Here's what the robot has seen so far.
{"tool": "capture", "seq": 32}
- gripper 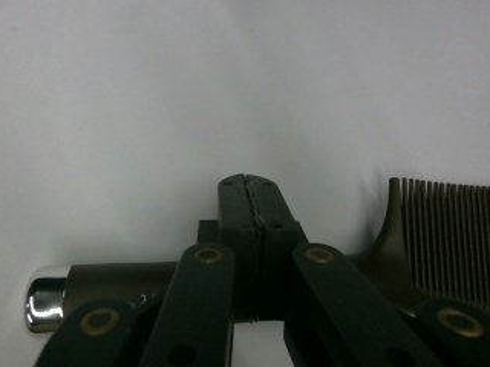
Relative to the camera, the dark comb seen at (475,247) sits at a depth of 11.4 cm.
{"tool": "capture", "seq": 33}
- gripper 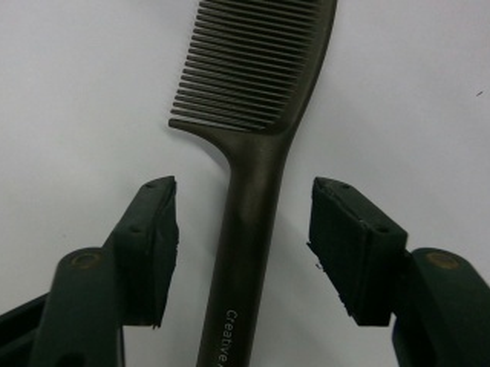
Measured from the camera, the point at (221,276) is 11.8 cm away.
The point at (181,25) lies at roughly 12.8 cm from the camera.
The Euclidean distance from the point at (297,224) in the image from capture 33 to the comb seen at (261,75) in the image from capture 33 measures 6.0 cm.
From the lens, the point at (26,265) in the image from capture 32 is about 9.7 cm away.
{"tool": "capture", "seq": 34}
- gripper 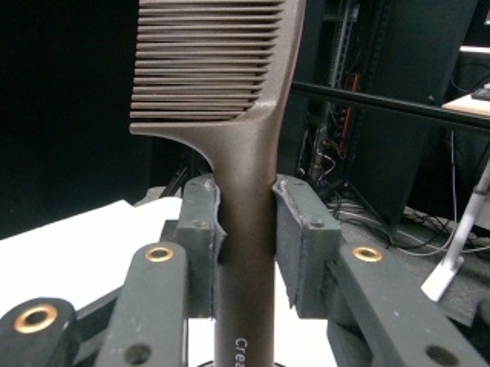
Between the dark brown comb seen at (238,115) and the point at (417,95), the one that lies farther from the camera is the point at (417,95).
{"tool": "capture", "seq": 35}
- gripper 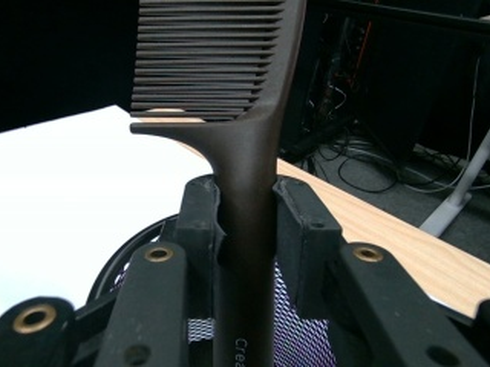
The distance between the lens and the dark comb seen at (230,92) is 8.6 cm.
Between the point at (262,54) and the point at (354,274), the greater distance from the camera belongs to the point at (262,54).
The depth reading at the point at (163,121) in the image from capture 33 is 12.7 cm.
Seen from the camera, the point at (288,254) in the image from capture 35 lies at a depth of 8.2 cm.
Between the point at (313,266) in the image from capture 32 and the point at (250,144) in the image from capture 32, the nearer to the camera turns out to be the point at (313,266) in the image from capture 32.
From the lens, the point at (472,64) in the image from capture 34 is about 138.8 cm away.
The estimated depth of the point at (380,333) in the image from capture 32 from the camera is 5.2 cm.
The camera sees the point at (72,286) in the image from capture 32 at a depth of 8.4 cm.
